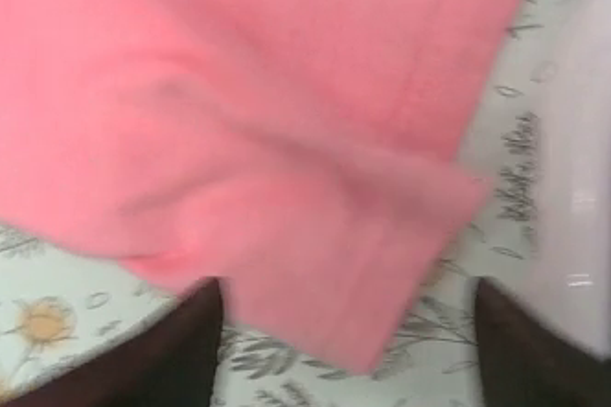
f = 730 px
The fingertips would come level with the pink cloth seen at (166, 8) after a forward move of 4.1 in.
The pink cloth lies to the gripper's left.
